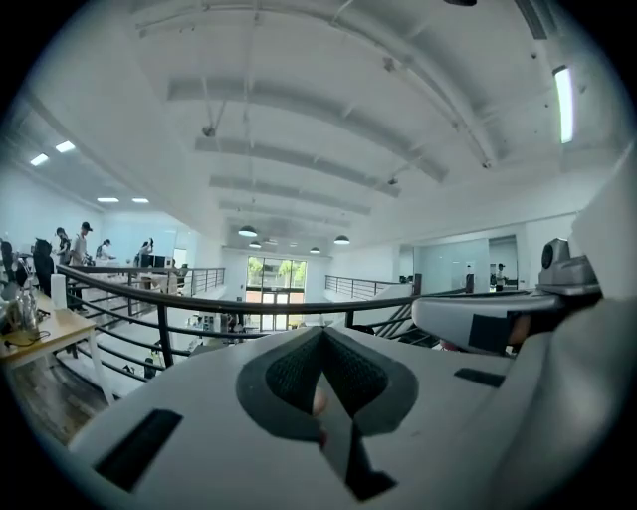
Seen from the camera, the surface at (321, 384) lies at a depth of 547mm.
